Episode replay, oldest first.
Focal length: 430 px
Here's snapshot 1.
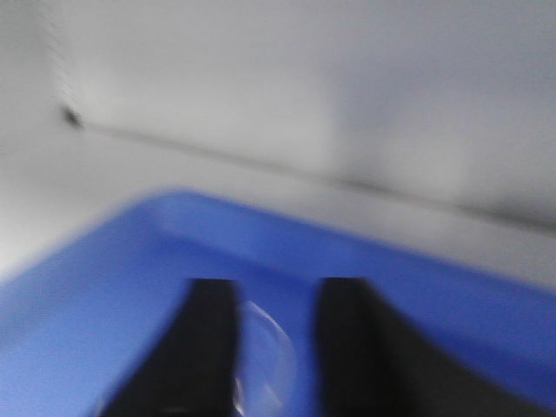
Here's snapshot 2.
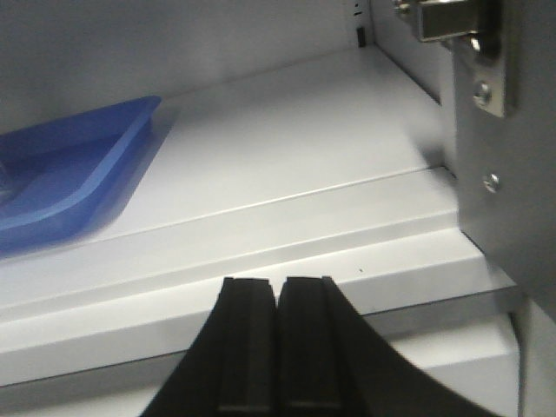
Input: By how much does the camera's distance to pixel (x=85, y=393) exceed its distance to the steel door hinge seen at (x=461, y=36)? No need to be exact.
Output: I'd say 89mm.
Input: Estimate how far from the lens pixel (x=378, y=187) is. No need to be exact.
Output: Roughly 259mm.
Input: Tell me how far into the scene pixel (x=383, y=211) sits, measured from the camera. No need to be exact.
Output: Approximately 235mm.
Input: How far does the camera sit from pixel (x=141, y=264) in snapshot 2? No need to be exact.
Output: Close to 254mm.
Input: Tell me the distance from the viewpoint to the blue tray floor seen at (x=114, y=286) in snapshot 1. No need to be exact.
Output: Around 312mm.
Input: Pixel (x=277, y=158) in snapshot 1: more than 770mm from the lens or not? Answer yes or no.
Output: No
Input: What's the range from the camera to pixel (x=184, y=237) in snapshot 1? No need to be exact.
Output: 350mm from the camera.
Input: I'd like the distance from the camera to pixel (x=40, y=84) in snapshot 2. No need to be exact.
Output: Depth: 612mm.
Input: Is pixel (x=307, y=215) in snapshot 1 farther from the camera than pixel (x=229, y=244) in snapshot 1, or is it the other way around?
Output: I think pixel (x=307, y=215) in snapshot 1.
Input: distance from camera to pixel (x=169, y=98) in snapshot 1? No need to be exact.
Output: 490mm from the camera.
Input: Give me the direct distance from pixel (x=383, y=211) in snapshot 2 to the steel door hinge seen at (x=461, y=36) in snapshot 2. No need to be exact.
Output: Around 103mm, point to point.
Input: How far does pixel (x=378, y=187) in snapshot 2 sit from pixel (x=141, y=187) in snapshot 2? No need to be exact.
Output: They're about 195mm apart.
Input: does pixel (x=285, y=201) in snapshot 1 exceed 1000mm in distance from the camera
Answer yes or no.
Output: No
